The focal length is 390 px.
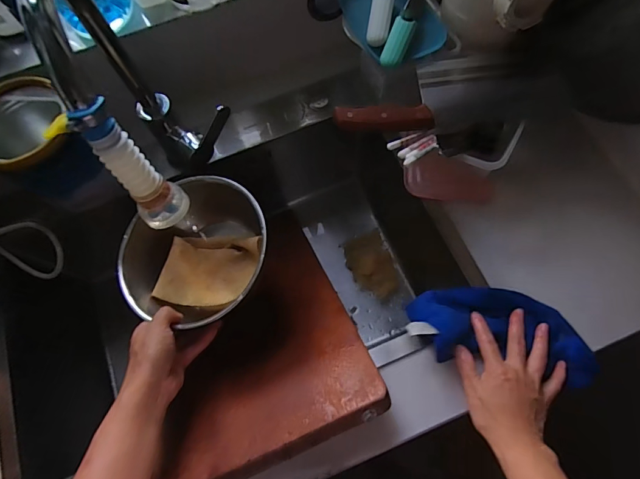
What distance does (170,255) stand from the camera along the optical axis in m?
0.52

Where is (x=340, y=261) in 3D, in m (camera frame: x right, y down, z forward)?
(0.041, 0.043, 0.755)

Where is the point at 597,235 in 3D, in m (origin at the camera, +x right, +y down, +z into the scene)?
(0.386, -0.006, 0.539)

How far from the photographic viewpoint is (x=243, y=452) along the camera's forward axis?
40.2cm

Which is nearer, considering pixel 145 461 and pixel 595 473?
pixel 145 461

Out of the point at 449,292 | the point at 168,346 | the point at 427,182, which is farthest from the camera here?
the point at 427,182

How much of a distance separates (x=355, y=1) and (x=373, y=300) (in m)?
0.49

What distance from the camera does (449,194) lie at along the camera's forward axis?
0.57 metres

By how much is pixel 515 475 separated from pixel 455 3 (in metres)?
0.57

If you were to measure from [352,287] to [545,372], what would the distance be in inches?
14.17

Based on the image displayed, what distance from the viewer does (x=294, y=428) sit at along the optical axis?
0.41 meters

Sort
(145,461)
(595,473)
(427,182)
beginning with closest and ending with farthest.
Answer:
(145,461), (427,182), (595,473)

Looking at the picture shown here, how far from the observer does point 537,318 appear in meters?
0.48

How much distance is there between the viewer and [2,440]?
0.48 metres

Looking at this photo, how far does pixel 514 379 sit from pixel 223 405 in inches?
13.15

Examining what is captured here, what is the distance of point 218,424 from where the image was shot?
439mm

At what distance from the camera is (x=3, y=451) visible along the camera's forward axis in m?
0.48

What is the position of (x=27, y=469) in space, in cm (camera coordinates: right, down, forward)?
(-35.7, 28.1, 47.2)

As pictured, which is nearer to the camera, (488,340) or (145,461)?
(145,461)

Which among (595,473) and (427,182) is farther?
(595,473)

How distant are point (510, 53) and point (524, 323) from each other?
0.37 meters

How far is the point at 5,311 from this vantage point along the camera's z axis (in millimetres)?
554

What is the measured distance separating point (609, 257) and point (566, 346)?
149 millimetres
